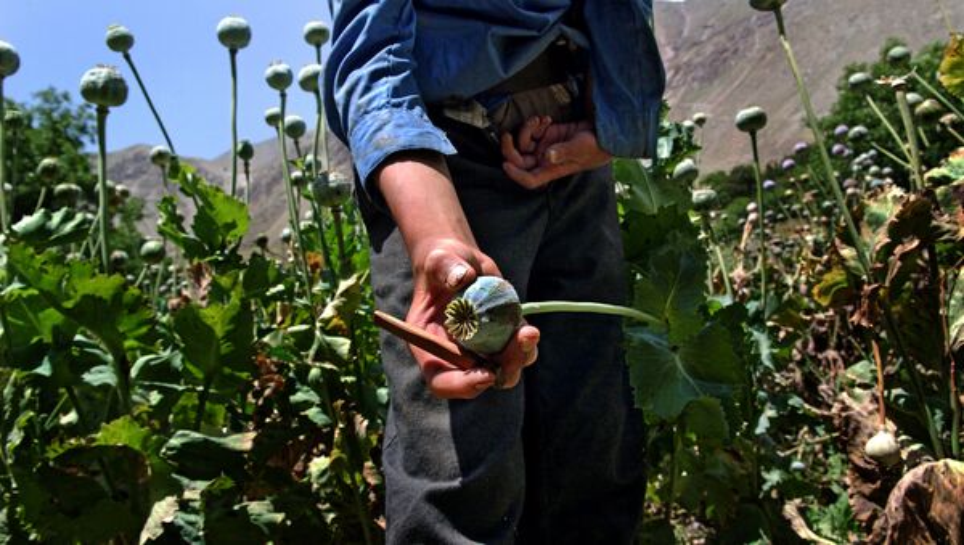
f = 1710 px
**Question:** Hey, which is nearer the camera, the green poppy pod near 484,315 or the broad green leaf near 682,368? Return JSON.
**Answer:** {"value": "green poppy pod"}

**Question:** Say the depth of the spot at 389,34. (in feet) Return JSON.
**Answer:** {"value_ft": 5.9}

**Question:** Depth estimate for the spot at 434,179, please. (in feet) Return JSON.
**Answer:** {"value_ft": 5.5}

